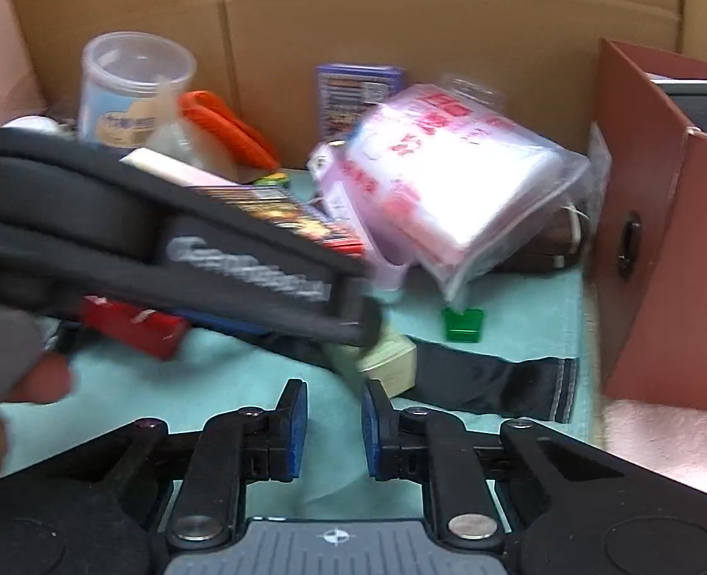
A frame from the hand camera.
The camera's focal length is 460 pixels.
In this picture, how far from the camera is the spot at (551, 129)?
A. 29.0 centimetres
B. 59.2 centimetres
A.
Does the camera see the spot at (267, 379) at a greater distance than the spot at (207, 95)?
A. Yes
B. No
B.
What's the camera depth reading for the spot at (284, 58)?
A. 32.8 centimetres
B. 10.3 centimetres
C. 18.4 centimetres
A.
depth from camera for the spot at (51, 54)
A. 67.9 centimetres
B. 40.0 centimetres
B.
